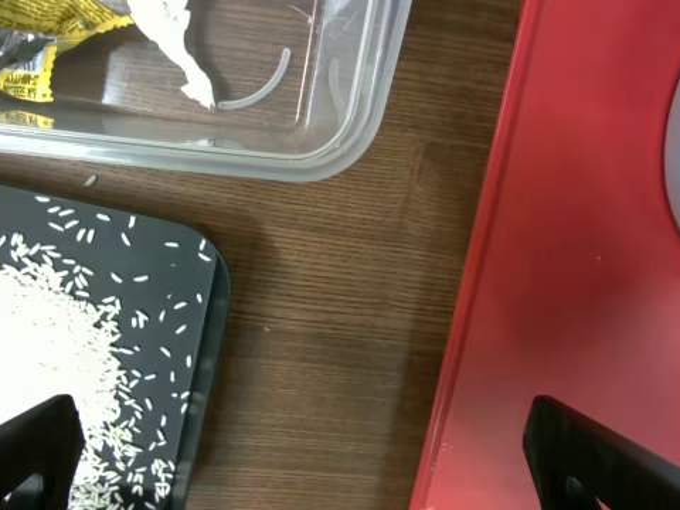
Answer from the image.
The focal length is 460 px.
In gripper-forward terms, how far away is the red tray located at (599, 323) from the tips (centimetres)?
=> 13 cm
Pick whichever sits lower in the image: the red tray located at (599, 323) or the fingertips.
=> The fingertips
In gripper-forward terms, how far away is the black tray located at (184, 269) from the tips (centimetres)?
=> 12 cm
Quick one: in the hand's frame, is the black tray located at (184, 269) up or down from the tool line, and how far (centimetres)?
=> Down 3 cm
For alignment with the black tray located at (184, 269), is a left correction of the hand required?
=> Yes
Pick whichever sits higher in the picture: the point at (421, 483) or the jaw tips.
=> The jaw tips
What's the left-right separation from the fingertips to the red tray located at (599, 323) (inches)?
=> Right 6 in
